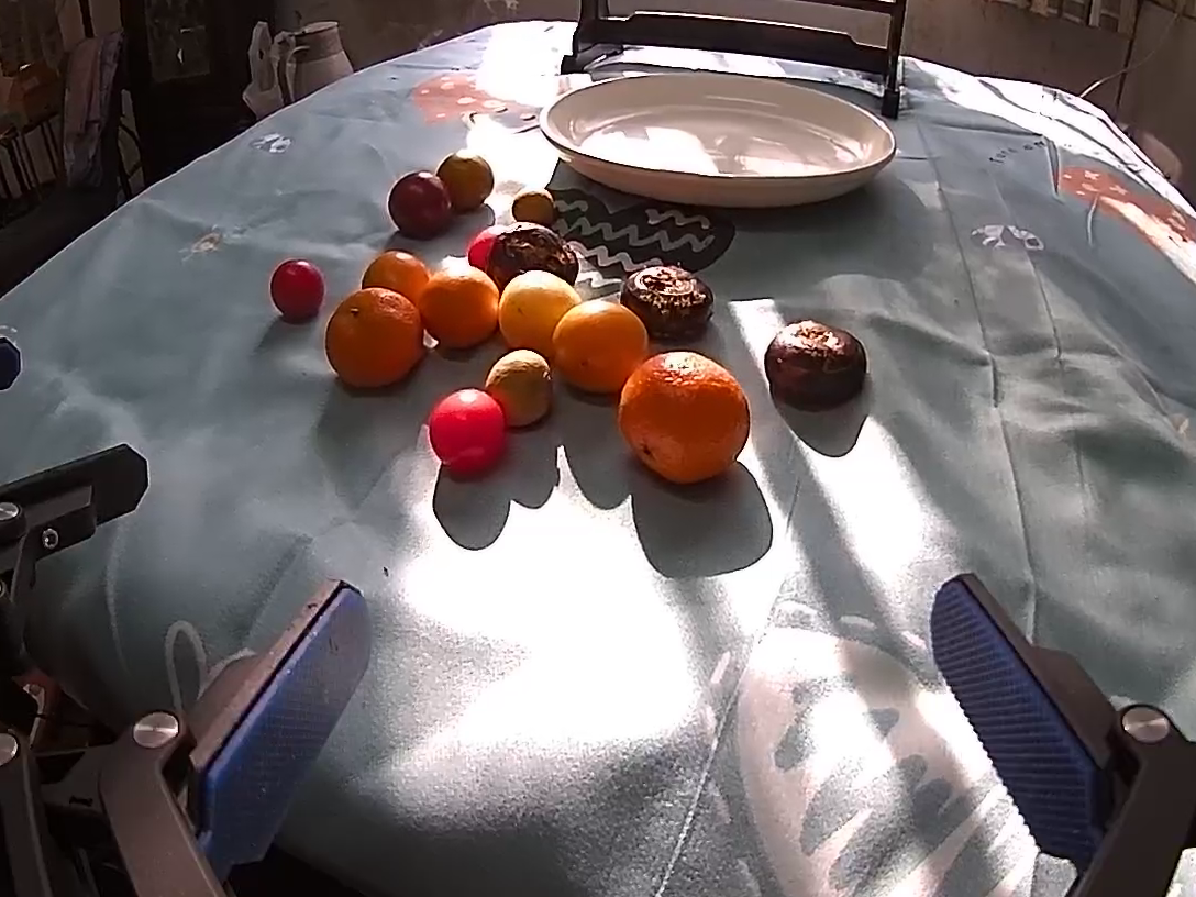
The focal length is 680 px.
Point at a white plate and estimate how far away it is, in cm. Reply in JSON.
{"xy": [690, 137], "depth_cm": 50.1}
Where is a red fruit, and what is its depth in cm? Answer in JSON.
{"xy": [464, 424], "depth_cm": 23.4}
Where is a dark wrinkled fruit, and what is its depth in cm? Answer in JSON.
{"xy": [812, 361], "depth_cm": 26.5}
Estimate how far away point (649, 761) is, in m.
0.15
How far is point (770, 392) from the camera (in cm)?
28.1
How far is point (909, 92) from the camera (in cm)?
68.5
